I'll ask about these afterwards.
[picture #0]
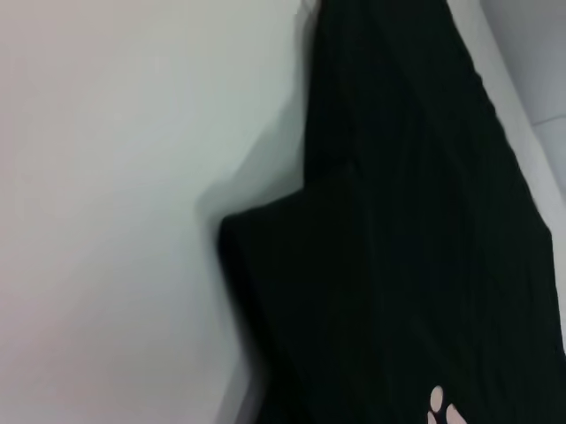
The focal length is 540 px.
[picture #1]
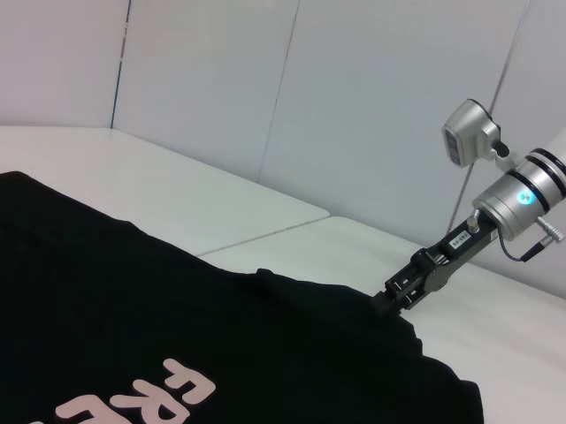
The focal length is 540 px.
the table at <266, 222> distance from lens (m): 0.78
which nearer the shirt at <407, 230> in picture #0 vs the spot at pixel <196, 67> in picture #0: spot at pixel <196, 67> in picture #0
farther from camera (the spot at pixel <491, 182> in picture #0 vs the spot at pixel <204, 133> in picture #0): spot at pixel <491, 182> in picture #0
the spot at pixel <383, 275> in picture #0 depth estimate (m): 0.28
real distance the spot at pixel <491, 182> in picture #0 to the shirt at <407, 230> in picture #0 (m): 0.25
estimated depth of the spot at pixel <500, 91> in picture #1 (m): 0.77
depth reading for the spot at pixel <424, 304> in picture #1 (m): 0.63
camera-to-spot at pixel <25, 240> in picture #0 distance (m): 0.13
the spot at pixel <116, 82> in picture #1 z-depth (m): 1.08
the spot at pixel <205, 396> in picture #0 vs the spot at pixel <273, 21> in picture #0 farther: spot at pixel <273, 21> in picture #0
